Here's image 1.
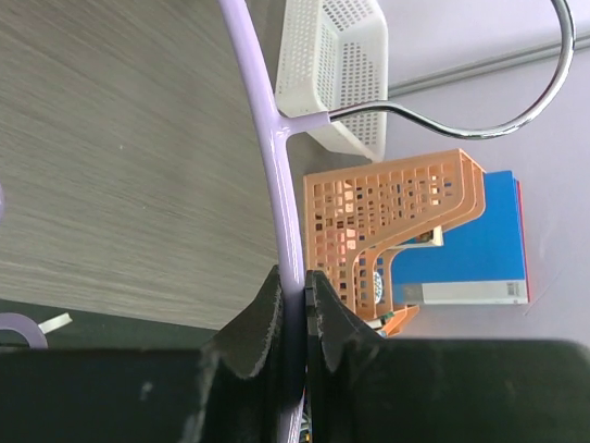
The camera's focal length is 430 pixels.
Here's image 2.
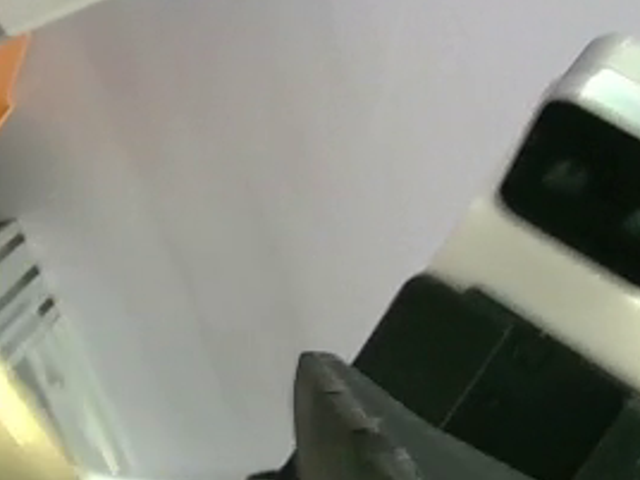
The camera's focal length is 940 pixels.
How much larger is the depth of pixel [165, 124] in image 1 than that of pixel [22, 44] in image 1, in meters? roughly 0.129 m
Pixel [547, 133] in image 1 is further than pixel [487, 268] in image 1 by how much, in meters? roughly 0.136 m
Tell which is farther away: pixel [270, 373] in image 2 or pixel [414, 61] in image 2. pixel [270, 373] in image 2
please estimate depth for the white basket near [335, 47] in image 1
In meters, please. roughly 0.910 m
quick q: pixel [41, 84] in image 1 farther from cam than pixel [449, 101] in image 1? no
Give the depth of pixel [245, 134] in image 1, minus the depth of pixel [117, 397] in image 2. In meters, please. -0.147 m
